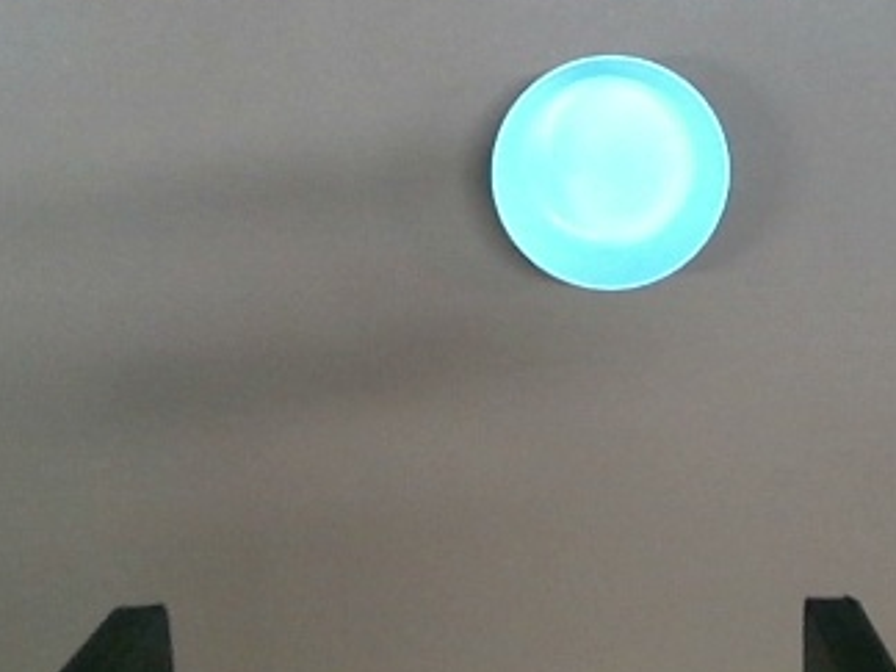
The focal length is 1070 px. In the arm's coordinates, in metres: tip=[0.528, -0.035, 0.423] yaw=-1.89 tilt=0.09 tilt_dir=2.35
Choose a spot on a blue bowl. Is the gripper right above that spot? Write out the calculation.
Blue bowl: at (612, 170)
Where the gripper would land: (563, 185)
Offset right in the image ≈ 0.027 m
Offset up in the image ≈ 0.008 m
Image right, in the arm's axes = (cos(yaw), sin(yaw)) = (cos(-1.89), sin(-1.89)) = (-0.314, -0.949)
Image up, in the arm's axes = (-sin(yaw), cos(yaw)) = (0.949, -0.314)
Move = offset right × image right + offset up × image up = 0.027 × (-0.314, -0.949) + 0.008 × (0.949, -0.314) = (-0.001, -0.028) m
New position = tip + move = (0.528, -0.035) + (-0.001, -0.028) = (0.527, -0.063) m
Length of the move = √((-0.001)² + (-0.028)²) = 0.028 m
Lined up (within 0.02 m)? 0.028 ≥ 0.02, so no
